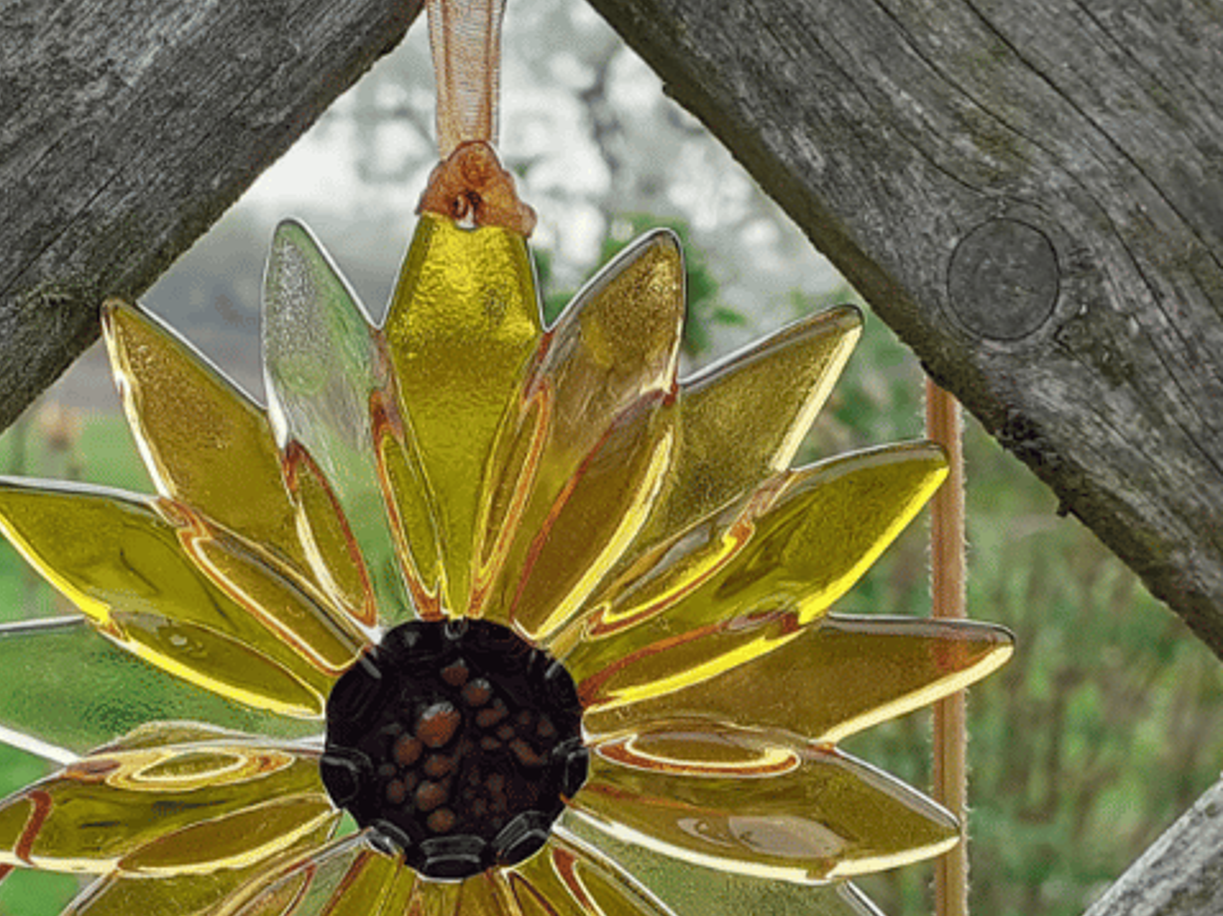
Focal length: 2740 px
1. please estimate depth for the fused glass sunflower suncatcher at x=459, y=727
approximately 38 centimeters
2. How far off is the spot at x=812, y=794 from whoever took this picture?
approximately 38 centimeters
3. What depth does the camera see the knot in wood at x=1004, y=280 at?
approximately 36 centimeters
